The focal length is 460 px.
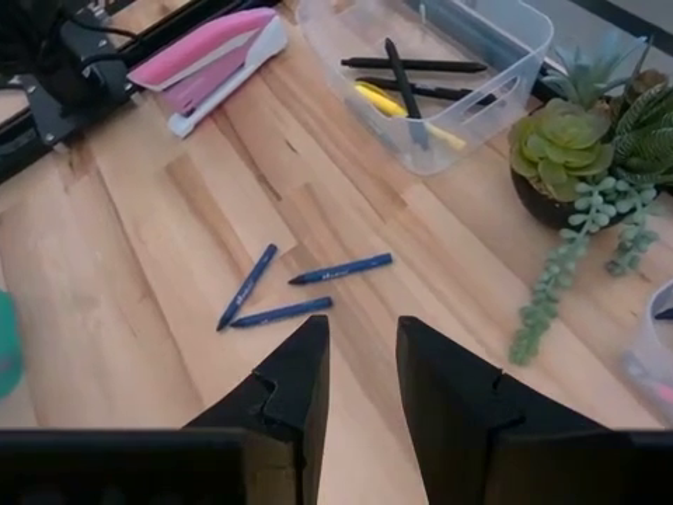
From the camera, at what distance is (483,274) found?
1.157 ft

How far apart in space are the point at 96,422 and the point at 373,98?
0.379 m

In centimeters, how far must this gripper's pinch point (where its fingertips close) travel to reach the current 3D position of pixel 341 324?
25.2

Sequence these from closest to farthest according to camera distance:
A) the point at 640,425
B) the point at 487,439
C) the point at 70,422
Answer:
the point at 487,439, the point at 640,425, the point at 70,422

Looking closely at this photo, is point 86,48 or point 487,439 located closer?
point 487,439

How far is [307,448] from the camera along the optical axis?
0.213 ft

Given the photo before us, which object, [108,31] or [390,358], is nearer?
[390,358]

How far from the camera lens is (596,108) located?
31.0 centimetres

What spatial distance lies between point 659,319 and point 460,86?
0.844 feet

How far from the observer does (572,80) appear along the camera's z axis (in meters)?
0.316

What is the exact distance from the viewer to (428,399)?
0.084 metres

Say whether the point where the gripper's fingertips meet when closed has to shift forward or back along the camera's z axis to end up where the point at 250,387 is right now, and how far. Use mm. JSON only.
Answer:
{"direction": "back", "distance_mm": 41}

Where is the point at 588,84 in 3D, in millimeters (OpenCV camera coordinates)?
(170, -114, 311)

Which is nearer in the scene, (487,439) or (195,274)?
(487,439)

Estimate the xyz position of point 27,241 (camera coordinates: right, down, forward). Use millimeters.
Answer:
(-331, -11, 474)

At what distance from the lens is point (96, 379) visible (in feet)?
1.261

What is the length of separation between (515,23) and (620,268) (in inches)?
9.13

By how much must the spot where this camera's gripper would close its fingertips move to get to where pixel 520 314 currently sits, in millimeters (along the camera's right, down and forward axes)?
(126, 26, 224)

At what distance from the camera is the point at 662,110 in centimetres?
27.3

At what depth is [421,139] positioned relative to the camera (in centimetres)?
36.2

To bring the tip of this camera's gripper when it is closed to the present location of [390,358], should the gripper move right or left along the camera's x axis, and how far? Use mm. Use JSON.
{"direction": "right", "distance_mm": 32}

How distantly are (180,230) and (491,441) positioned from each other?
0.415 metres

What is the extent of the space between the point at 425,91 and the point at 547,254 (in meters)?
0.190

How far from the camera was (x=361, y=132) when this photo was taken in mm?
443

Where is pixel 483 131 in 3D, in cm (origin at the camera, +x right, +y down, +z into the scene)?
(12.4, -10.3, 39.0)

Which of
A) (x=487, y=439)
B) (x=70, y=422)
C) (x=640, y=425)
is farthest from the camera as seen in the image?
(x=70, y=422)

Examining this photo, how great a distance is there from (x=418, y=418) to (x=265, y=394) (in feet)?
0.122
